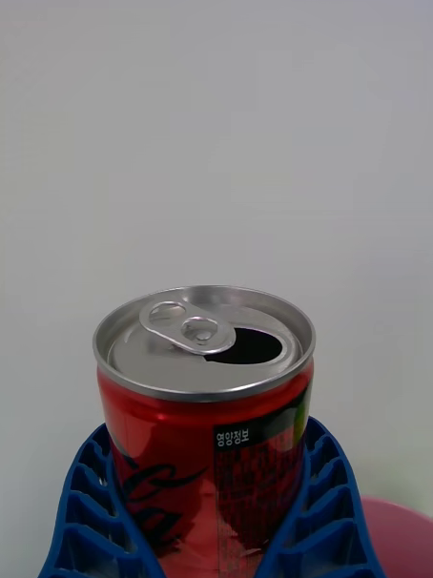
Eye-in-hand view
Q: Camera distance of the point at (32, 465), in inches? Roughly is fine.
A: Approx. 12 inches
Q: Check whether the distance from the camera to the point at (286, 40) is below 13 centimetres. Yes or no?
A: No
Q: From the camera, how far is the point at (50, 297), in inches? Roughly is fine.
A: Approx. 12 inches
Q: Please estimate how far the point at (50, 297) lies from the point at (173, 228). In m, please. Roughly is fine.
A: Approx. 0.11 metres
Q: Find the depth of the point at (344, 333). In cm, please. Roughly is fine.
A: Approx. 38 centimetres
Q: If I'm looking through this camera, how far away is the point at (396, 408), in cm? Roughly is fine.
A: Approx. 42 centimetres
